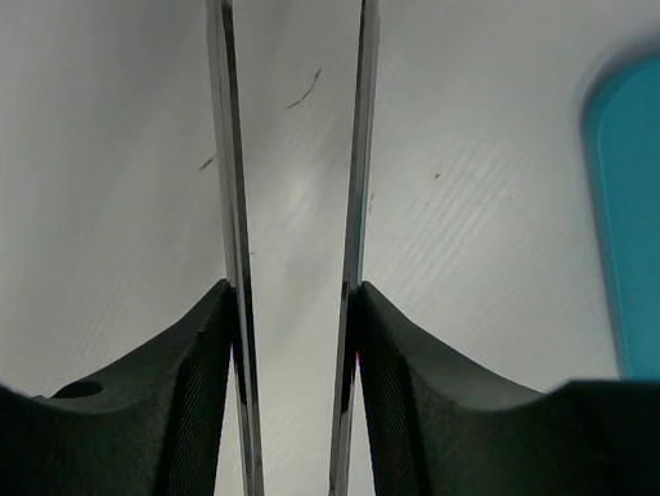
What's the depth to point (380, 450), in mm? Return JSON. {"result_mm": 101}
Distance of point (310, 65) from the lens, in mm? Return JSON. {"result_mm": 185}
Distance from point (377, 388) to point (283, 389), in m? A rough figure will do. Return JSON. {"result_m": 0.16}
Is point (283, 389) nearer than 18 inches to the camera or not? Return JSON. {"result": true}
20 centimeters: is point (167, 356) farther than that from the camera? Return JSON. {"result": false}
